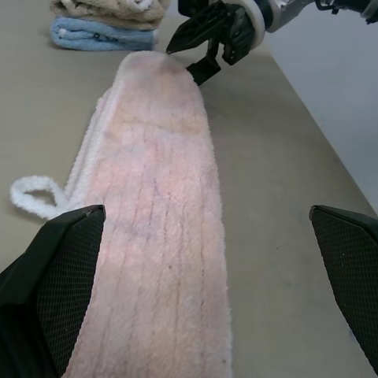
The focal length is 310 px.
Q: How far away from the viewer does the towel at column 159, row 205 sit?
(A) 13.2 in
(B) 8.4 in
(C) 5.4 in
A: B
Q: Looking at this photo, what's the depth of pixel column 180, row 305?
(A) 6.4 in
(B) 4.4 in
(C) 3.1 in
A: A
Q: I want to know how far pixel column 40, row 356 is from the camera.
(A) 2.4 in
(B) 4.0 in
A: A
Q: Of pixel column 353, row 214 and pixel column 140, row 299, which lies nearer to the camera?
(A) pixel column 140, row 299
(B) pixel column 353, row 214
A: B
Q: Looking at this photo, what's the depth of pixel column 257, row 30?
(A) 13.3 in
(B) 6.1 in
A: A
Q: Tell me if pixel column 186, row 172 is nearer to the camera than 7.3 in.
(A) No
(B) Yes
A: A
Q: Find the depth of pixel column 161, row 337.
(A) 5.9 in
(B) 9.9 in
(C) 3.5 in
A: A
